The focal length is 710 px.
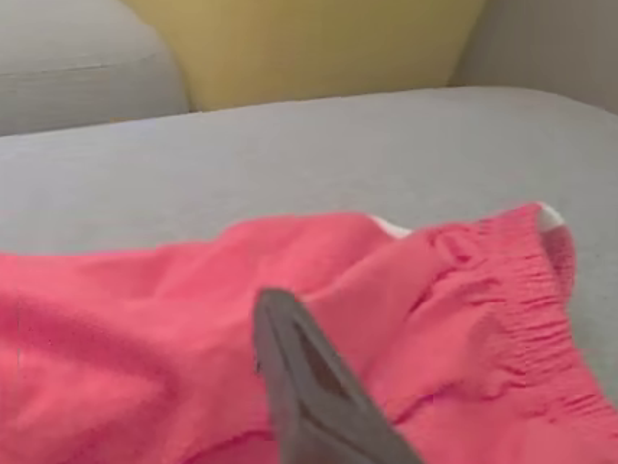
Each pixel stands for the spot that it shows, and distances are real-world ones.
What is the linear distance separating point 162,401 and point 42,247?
124 millimetres

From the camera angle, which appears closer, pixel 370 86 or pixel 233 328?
pixel 233 328

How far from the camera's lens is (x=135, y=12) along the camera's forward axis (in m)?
0.73

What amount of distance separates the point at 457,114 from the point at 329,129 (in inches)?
5.28

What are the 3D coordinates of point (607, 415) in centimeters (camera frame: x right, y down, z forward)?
(8.7, 5.5, 24.0)

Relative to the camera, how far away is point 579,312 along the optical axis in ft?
1.17

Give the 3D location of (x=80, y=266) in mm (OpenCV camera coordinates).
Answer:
(-71, 11, 215)

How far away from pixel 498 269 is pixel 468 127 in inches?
11.11

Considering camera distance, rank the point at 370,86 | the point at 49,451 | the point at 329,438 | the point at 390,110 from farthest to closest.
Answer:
the point at 370,86, the point at 390,110, the point at 49,451, the point at 329,438

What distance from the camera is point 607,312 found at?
0.36m

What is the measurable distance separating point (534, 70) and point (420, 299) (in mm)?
614

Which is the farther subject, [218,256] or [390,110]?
[390,110]

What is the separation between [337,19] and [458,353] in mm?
480

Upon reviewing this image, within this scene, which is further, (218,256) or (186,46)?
(186,46)

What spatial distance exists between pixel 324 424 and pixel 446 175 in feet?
1.23

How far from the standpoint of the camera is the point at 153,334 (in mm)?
183

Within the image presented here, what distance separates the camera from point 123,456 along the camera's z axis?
0.18 m

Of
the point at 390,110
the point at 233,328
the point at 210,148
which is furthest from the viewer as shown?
the point at 390,110

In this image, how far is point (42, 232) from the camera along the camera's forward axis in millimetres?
289

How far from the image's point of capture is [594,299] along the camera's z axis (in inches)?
14.62

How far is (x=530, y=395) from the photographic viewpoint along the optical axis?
0.25 metres

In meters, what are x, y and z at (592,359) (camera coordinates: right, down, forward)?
(0.113, 0.053, 0.330)

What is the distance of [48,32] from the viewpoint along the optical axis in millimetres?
559
